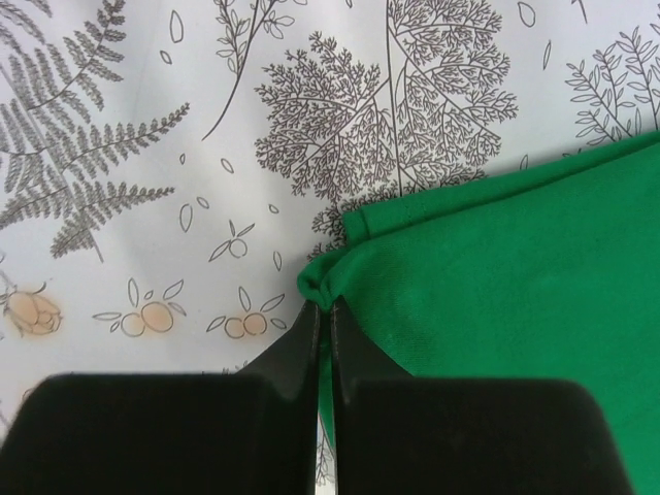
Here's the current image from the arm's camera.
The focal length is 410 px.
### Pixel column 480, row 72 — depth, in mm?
135 mm from the camera.

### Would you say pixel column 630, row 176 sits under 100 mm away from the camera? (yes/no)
no

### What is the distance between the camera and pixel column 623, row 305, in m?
Maybe 0.158 m.

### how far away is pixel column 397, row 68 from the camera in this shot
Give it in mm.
I'd say 132 mm.

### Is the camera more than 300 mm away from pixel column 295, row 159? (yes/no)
no

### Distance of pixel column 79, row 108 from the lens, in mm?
127 mm, roughly.

